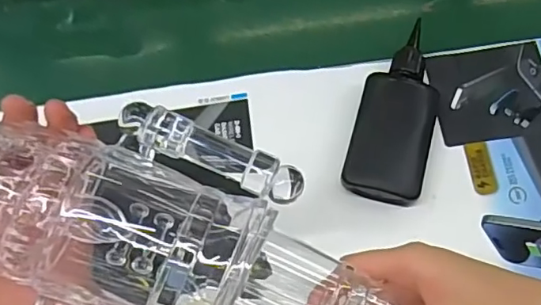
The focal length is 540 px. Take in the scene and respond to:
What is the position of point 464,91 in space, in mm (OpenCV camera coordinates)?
(149, -47, 398)

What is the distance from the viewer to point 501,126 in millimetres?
384

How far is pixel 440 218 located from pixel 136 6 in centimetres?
30.6

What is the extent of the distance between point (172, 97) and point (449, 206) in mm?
217

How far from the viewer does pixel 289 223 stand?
36.8 cm

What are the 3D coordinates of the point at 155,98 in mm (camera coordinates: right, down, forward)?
(-80, -39, 421)

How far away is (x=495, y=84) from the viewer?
397 mm

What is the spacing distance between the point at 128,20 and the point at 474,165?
1.005 ft

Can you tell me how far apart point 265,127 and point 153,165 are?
131 millimetres

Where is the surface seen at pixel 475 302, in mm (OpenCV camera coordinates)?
(99, 72, 247)

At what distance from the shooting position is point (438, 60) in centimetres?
40.9

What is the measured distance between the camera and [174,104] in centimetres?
42.3

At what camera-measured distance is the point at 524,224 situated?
1.158ft

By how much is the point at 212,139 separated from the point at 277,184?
44mm

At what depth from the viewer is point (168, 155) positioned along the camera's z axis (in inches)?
11.65

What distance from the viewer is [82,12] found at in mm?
477

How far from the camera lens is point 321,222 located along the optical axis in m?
0.370
